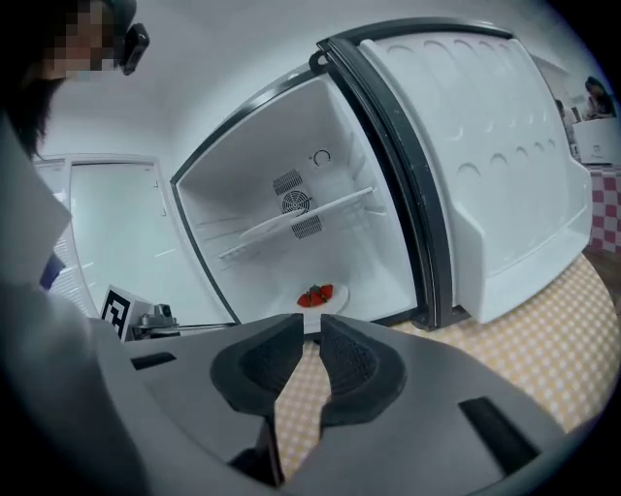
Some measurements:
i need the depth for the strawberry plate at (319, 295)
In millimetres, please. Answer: Approximately 334 millimetres.
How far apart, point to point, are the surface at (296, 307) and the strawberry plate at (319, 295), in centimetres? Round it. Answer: Approximately 7 centimetres.
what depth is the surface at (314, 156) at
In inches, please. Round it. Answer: Approximately 15 inches.
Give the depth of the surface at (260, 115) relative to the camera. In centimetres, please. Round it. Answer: Approximately 19 centimetres.
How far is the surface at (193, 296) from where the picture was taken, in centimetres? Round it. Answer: Approximately 118 centimetres.
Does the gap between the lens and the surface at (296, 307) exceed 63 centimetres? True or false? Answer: False.
